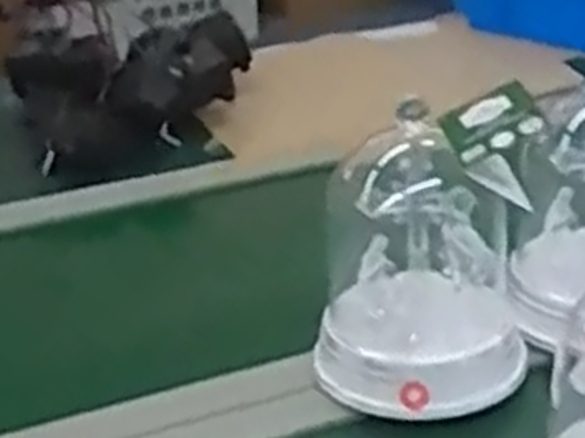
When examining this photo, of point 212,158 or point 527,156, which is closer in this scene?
point 527,156

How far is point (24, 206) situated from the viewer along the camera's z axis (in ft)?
3.78

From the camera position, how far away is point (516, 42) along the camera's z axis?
161.4 centimetres

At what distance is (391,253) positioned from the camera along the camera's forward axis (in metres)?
0.89

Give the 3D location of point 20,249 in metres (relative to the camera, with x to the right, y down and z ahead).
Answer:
(-0.262, 0.029, 1.172)

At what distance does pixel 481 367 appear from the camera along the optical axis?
0.84 m

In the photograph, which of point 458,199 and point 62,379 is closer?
point 458,199

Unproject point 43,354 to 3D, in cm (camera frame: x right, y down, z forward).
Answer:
(-25.7, 13.9, 125.9)

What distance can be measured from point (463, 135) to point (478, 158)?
0.02m

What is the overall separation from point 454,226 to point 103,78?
50.4 cm

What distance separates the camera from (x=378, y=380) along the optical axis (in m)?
0.86

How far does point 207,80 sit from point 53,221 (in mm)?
228

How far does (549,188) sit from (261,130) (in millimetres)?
429

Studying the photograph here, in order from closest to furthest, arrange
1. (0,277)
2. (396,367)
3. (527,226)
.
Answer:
(396,367)
(527,226)
(0,277)

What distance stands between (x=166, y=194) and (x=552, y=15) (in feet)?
1.88

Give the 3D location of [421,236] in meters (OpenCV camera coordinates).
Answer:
(0.095, 0.013, 0.883)

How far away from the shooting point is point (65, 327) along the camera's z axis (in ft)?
4.09

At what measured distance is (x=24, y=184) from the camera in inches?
47.24

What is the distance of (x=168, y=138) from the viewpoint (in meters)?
1.26

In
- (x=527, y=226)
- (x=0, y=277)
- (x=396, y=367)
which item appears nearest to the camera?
(x=396, y=367)

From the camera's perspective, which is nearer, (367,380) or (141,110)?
(367,380)

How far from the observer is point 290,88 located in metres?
1.33

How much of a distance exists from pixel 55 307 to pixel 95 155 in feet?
0.52
